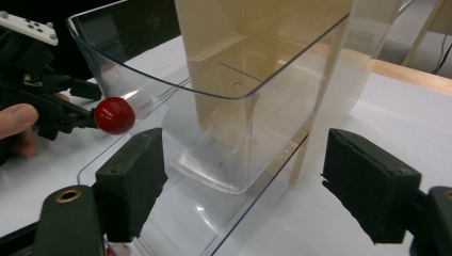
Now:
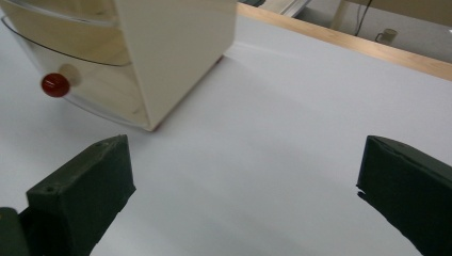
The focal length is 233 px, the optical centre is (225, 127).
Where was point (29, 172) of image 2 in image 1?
[195, 210]
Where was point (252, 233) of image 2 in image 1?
out of view
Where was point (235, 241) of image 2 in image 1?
out of view
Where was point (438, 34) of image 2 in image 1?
out of view
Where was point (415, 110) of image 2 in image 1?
out of view
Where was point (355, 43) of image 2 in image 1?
out of view
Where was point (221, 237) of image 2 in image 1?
out of view
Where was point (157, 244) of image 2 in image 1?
out of view
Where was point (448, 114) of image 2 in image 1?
out of view
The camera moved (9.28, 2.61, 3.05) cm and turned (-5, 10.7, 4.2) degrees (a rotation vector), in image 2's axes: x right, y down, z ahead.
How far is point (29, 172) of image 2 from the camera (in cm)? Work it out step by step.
Match in image 1: (195, 210)
Lens distortion: small
Without the rotation = (195, 210) rotated by (5, -10.7, -4.2) degrees = (156, 194)
Parallax in x = 156 - 29 = 127 px
Pixels from centre = 156 - 225 = -69 px
Depth = (focal length * move right - pixels from centre * move ahead) / parallax = (233 * 9.28 - (-69) * 3.05) / 127 = (2162.24 - (-210.45)) / 127 = 2372.69 / 127 = 18.7 cm
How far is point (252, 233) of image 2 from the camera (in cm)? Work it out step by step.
Match in image 1: out of view, so can't triangulate
Depth by eye: about 15.9 cm
